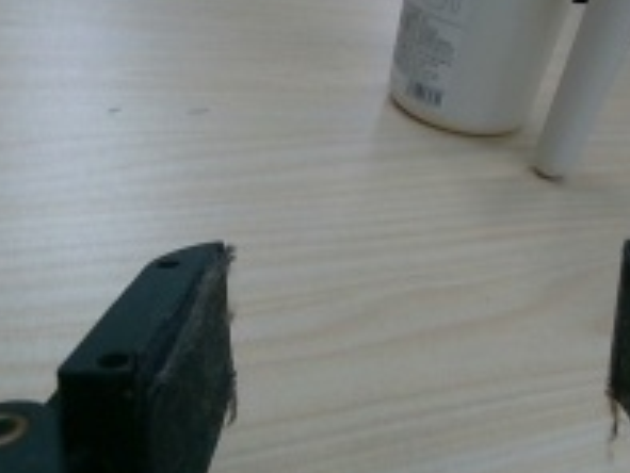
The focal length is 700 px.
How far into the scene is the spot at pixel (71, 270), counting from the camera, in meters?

0.198

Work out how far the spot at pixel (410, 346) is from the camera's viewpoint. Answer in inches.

7.6

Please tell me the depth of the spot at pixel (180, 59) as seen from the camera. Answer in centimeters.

33.0

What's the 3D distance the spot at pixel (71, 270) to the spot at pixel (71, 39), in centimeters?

17.0

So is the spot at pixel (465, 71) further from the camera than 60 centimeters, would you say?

No.

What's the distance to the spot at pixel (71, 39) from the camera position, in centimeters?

32.8

